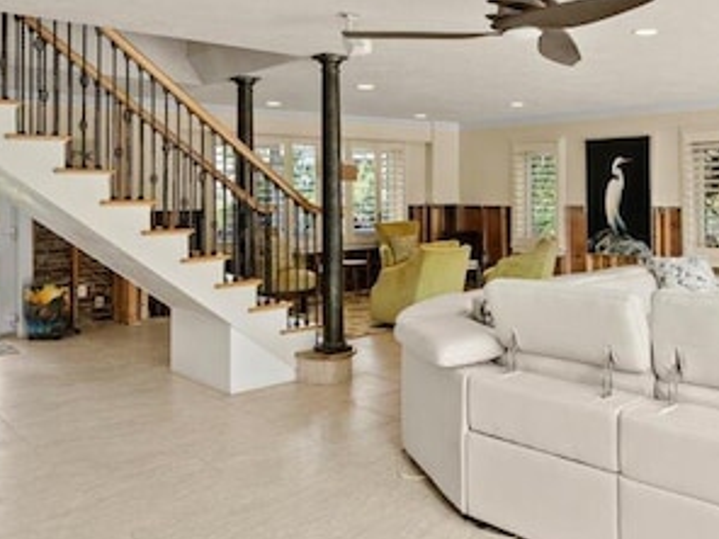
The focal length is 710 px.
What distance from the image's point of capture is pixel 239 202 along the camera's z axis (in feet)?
20.1

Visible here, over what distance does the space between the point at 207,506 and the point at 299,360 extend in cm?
223

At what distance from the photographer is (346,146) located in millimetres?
10420

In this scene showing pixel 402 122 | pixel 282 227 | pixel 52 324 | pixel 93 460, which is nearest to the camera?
pixel 93 460

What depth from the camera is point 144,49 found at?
7.64 meters

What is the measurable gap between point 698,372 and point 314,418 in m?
2.98

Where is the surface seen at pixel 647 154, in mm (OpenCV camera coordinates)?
(3631, -1440, 8349)

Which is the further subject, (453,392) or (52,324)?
(52,324)

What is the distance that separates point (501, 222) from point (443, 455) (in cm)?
735

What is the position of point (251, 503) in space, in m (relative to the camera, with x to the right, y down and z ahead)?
(-0.46, 1.10, 3.76)

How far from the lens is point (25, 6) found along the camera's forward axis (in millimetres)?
4377

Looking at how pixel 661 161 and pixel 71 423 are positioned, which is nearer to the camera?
pixel 71 423

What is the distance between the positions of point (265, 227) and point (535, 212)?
4.98m

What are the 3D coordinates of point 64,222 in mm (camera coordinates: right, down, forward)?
(-2009, -378, 5638)

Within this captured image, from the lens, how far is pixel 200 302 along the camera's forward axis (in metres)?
5.56

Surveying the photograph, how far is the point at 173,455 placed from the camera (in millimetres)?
4537

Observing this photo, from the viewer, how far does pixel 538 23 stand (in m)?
2.79

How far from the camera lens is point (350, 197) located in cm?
1059

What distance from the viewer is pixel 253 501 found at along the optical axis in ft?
12.4

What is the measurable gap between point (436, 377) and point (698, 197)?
5.79 meters

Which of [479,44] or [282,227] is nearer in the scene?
[479,44]

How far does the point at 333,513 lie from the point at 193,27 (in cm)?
306

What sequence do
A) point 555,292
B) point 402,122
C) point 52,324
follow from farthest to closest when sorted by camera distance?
point 402,122, point 52,324, point 555,292
